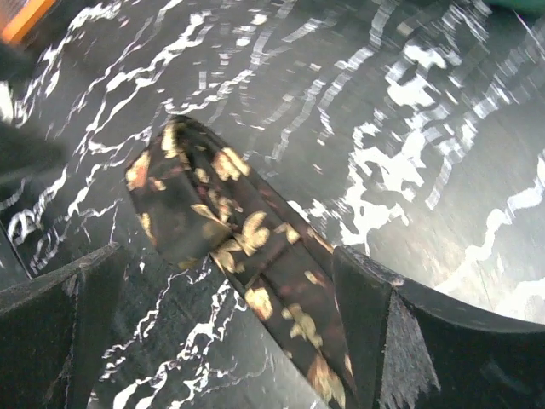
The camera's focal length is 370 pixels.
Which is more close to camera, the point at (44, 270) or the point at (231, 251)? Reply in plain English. The point at (231, 251), it seems.
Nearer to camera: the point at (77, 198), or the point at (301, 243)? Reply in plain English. The point at (301, 243), by the look of it.
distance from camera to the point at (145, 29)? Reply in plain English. Roughly 34.0 centimeters.
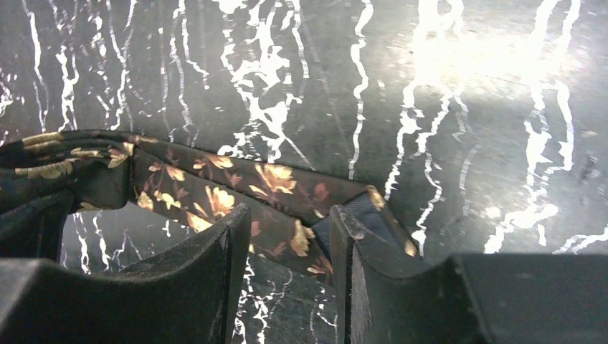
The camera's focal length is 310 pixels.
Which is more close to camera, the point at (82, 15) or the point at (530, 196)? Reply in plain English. The point at (530, 196), it seems.
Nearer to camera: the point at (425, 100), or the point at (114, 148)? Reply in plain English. The point at (425, 100), by the look of it.
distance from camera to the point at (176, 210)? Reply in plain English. Roughly 25.5 centimeters.
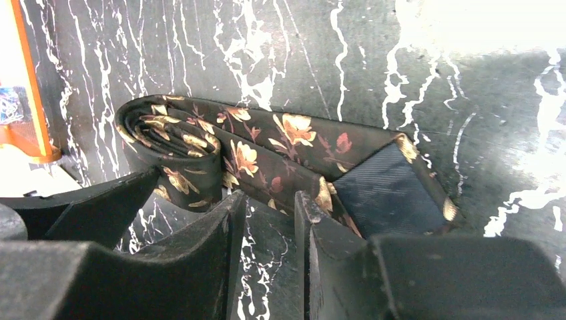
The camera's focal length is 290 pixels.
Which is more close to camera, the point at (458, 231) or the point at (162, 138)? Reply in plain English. The point at (458, 231), it seems.
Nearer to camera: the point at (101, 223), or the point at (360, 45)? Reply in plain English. The point at (360, 45), by the look of it.
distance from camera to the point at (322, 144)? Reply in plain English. Roughly 17.9 centimeters.
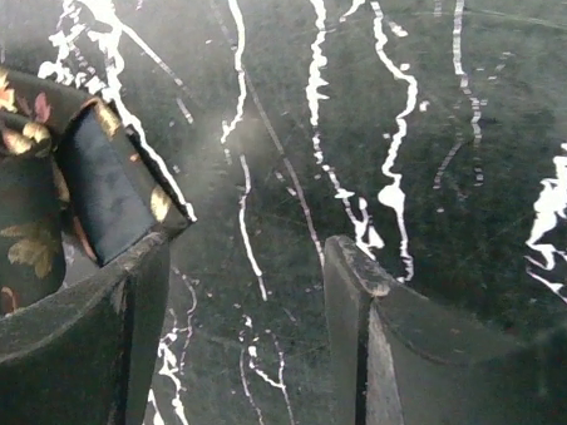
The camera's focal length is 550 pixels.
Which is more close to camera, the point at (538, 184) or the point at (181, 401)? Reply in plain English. The point at (538, 184), it seems.
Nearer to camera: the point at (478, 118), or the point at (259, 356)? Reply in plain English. The point at (478, 118), by the look of it.
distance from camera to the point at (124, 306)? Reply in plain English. Roughly 10.8 centimeters.
